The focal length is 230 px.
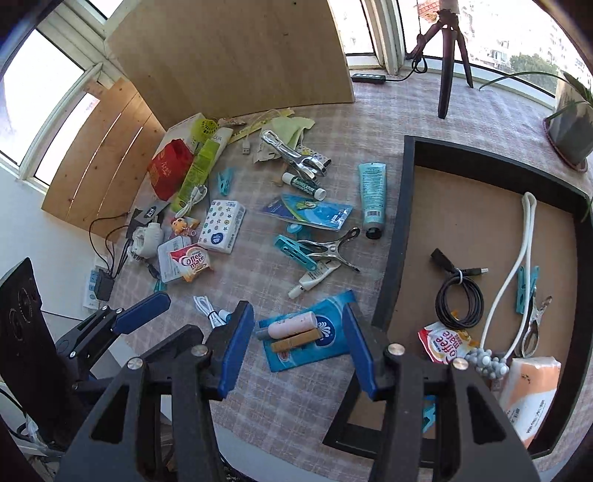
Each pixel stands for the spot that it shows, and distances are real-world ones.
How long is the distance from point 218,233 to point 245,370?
0.618 feet

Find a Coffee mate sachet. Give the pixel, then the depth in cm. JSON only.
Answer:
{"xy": [444, 340], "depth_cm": 17.1}

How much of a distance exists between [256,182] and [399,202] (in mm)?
225

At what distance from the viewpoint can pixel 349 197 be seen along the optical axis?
28.3cm

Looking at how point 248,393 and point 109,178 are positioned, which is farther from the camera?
point 109,178

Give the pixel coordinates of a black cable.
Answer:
(459,296)

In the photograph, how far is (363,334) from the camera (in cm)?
8.7

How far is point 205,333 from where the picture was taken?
0.961 ft

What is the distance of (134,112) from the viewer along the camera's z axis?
45.8 centimetres

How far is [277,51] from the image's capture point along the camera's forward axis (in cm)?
27.9

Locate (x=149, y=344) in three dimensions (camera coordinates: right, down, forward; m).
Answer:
(-0.274, 0.180, 0.330)

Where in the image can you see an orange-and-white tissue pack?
[529, 392]

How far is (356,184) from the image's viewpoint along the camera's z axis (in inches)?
11.21

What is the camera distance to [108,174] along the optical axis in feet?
1.428

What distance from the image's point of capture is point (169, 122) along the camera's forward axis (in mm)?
501

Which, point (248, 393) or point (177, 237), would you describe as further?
point (177, 237)

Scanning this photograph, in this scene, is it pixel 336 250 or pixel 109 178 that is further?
pixel 109 178

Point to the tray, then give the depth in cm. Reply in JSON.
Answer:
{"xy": [398, 241], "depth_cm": 19.7}

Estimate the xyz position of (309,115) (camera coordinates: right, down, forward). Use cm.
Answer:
(2.1, -23.5, 36.0)

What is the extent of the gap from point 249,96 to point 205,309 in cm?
40.4

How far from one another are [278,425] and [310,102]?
51.3 cm
